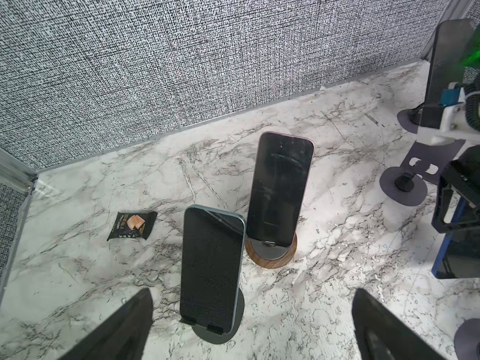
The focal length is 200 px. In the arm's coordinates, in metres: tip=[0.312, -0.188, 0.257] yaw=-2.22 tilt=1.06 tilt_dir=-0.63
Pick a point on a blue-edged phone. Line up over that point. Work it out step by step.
Blue-edged phone: pixel (215, 229)
Spot straight below the gripper: (256, 317)
Error right in the picture ≈ -0.040 m
Error up in the picture ≈ 0.071 m
Picture right, in the arm's axes = (cos(yaw), sin(yaw)) = (cos(-2.22), sin(-2.22)) = (-0.605, -0.797)
Picture up, in the arm's axes = (-sin(yaw), cos(yaw)) = (0.797, -0.605)
Move = error right × picture right + error up × picture up = -0.040 × (-0.605, -0.797) + 0.071 × (0.797, -0.605) = (0.081, -0.011) m
Target = tip + move = (0.312, -0.188) + (0.081, -0.011) = (0.393, -0.199) m
Distance to move = √(0.081² + (-0.011)²) = 0.082 m
Lined up to begin with (within 0.02 m)? 0.082 ≥ 0.02, so no
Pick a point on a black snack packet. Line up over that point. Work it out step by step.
Black snack packet: pixel (133, 224)
Spot straight below the gripper: (256, 317)
Error right in the picture ≈ -0.222 m
Error up in the picture ≈ 0.137 m
Picture right, in the arm's axes = (cos(yaw), sin(yaw)) = (cos(-2.22), sin(-2.22)) = (-0.605, -0.797)
Picture up, in the arm's axes = (-sin(yaw), cos(yaw)) = (0.797, -0.605)
Move = error right × picture right + error up × picture up = -0.222 × (-0.605, -0.797) + 0.137 × (0.797, -0.605) = (0.243, 0.094) m
Target = tip + move = (0.312, -0.188) + (0.243, 0.094) = (0.555, -0.094) m
Distance to move = √(0.243² + 0.094²) = 0.261 m
Lined up to begin with (within 0.02 m)? 0.261 ≥ 0.02, so no
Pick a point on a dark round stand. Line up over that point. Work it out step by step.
Dark round stand: pixel (403, 185)
Spot straight below the gripper: (256, 317)
Error right in the picture ≈ 0.290 m
Error up in the picture ≈ 0.200 m
Picture right, in the arm's axes = (cos(yaw), sin(yaw)) = (cos(-2.22), sin(-2.22)) = (-0.605, -0.797)
Picture up, in the arm's axes = (-sin(yaw), cos(yaw)) = (0.797, -0.605)
Move = error right × picture right + error up × picture up = 0.290 × (-0.605, -0.797) + 0.200 × (0.797, -0.605) = (-0.016, -0.352) m
Target = tip + move = (0.312, -0.188) + (-0.016, -0.352) = (0.296, -0.540) m
Distance to move = √((-0.016)² + (-0.352)²) = 0.352 m
Lined up to begin with (within 0.02 m)? 0.352 ≥ 0.02, so no
